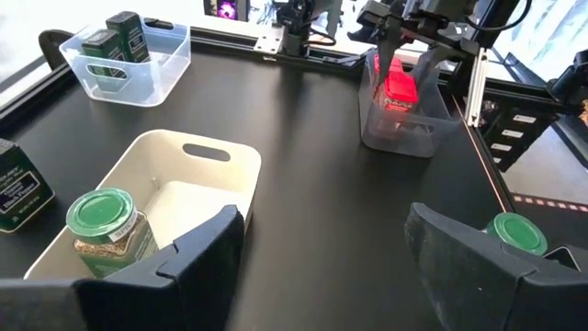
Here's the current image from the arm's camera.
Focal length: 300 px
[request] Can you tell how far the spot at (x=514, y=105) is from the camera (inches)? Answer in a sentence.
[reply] In camera coordinates, the spot at (x=514, y=105) has a depth of 26.3in.
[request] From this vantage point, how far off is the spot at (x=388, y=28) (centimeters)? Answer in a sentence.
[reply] The camera is separated from the spot at (x=388, y=28) by 41.8cm.
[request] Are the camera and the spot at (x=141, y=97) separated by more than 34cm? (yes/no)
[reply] yes
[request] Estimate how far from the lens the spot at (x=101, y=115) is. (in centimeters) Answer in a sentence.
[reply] Looking through the camera, the spot at (x=101, y=115) is about 46.5cm away.
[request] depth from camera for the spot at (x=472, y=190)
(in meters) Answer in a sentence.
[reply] From where the picture was taken, the spot at (x=472, y=190) is about 0.453m away.
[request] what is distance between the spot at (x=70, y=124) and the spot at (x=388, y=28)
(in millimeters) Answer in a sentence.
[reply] As the crow flies, the spot at (x=70, y=124) to the spot at (x=388, y=28) is 488mm.
